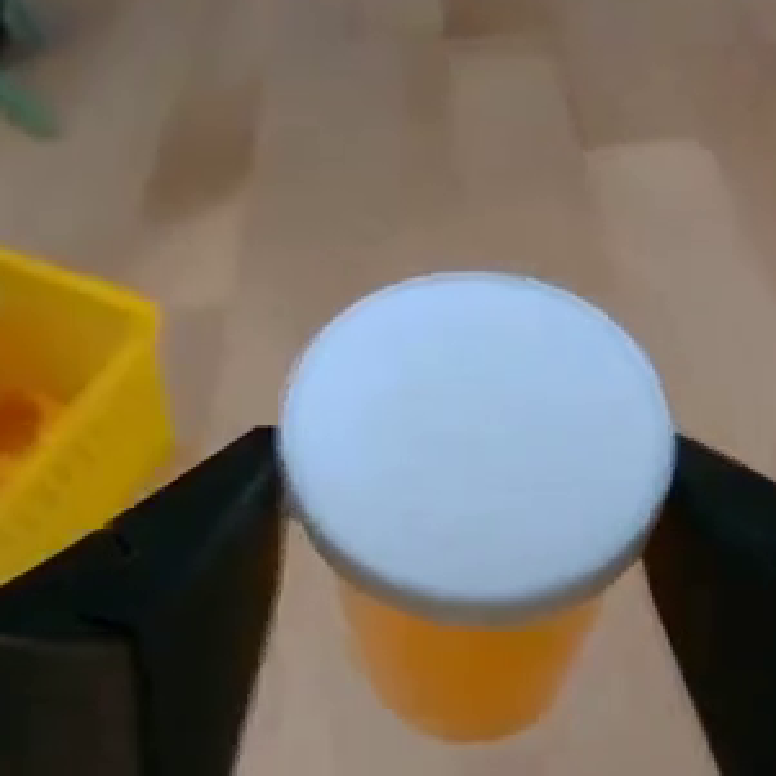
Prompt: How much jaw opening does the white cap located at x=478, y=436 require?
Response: About 4.3 cm.

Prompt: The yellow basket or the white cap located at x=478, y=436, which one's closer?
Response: The white cap.

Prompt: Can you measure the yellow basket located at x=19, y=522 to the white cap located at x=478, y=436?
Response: About 15.9 cm.

